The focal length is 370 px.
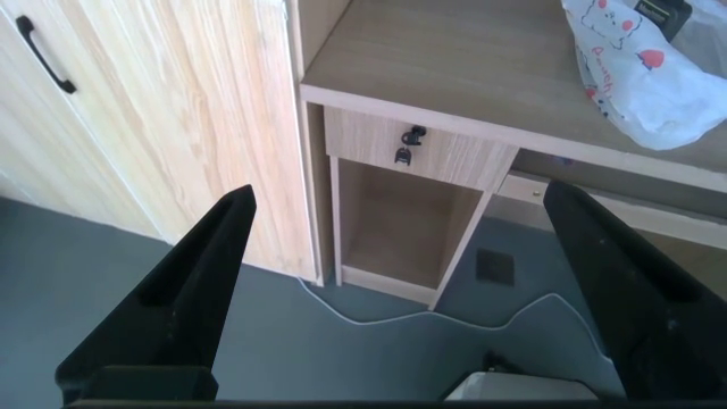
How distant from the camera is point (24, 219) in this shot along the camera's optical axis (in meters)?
1.128

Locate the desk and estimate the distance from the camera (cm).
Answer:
[456,57], 56.1 cm

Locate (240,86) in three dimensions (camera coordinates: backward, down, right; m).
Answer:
(-0.526, -0.178, -0.169)

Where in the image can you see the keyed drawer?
(406,143)

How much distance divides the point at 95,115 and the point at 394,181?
2.316 ft

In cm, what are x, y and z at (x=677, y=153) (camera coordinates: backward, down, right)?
(-46.2, -7.4, 39.4)

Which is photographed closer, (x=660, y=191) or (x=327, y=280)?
(x=660, y=191)

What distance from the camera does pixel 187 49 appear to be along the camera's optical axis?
0.497 m

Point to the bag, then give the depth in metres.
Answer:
(648, 84), 0.433 metres

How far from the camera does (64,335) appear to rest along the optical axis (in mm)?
945

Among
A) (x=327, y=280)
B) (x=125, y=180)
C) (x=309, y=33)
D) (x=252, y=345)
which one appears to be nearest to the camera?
(x=309, y=33)

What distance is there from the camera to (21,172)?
2.911ft

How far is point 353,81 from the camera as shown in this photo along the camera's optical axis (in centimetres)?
50.9

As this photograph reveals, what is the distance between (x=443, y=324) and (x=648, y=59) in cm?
75.3

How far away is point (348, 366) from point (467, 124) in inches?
27.09

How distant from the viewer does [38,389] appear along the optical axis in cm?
87.4

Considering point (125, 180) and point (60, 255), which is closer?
point (125, 180)

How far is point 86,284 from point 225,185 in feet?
2.031

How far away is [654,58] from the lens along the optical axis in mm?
423

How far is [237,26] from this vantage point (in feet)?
1.493
